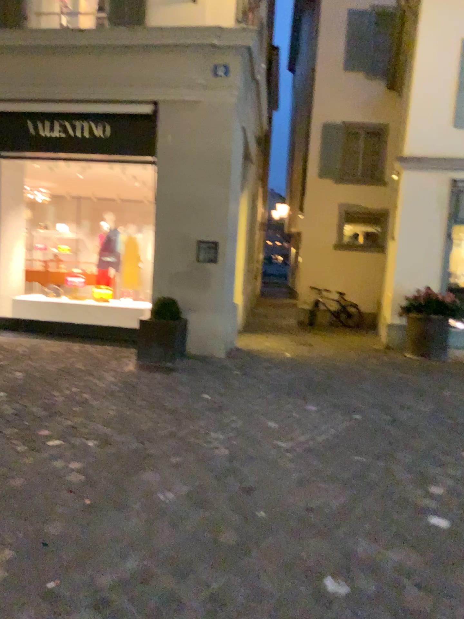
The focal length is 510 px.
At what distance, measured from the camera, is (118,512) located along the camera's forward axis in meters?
2.45

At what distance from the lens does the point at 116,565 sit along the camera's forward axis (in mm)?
2051

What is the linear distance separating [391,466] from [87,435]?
1988 millimetres

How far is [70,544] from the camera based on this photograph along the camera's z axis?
2.18 metres

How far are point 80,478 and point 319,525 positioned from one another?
1.30 metres

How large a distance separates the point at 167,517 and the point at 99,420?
1.43m

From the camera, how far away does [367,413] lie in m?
4.30

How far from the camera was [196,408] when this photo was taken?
13.4ft

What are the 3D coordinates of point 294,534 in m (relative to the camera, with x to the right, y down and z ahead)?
(0.29, 1.07, 2.34)

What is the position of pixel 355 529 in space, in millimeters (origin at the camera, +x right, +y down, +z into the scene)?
(591, 1079, 2416)

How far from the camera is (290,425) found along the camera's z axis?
3844mm

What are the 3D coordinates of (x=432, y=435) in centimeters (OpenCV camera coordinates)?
(154, 101, 388)

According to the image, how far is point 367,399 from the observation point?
478cm

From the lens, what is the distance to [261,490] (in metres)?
2.74

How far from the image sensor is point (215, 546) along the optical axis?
2217 millimetres
